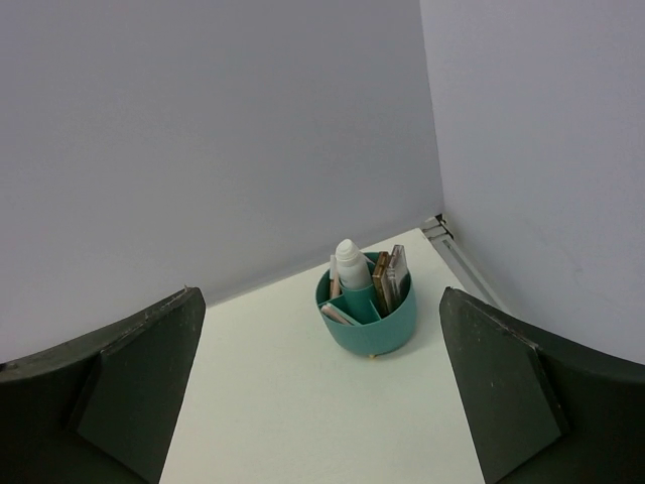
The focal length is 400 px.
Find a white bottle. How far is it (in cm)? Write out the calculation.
Pixel: (353, 269)
Edges: (344, 240), (358, 289)
Size in the image = √((358 - 344)² + (289 - 240)²) = 51 px
Actual size ≈ 7.2 cm
Distance from the camera = focal length × actual size / size in the image = 400 × 7.2 / 51 = 56.5 cm
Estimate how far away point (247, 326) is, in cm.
73.3
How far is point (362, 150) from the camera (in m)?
0.718
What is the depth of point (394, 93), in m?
0.672
